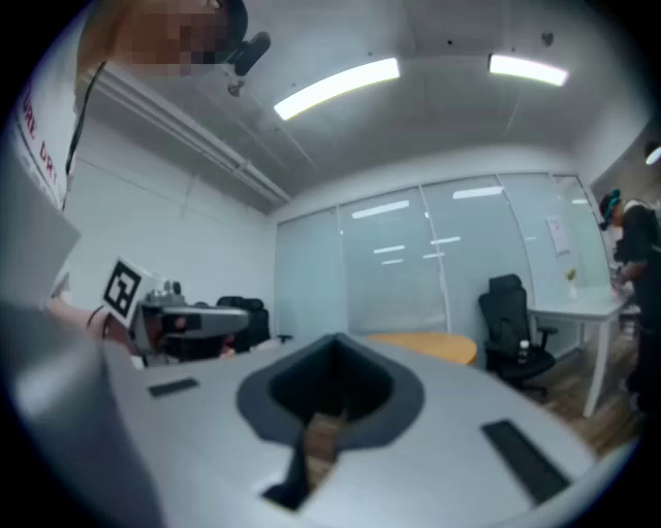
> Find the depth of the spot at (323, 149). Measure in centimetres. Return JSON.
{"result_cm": 236.6}
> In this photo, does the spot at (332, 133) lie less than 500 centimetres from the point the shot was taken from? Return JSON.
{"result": true}
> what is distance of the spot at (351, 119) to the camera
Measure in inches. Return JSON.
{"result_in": 74.1}
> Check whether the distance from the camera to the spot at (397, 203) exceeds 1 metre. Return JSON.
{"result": true}
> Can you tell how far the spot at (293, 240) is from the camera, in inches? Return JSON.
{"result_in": 88.4}
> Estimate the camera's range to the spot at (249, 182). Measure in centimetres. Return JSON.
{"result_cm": 187.4}
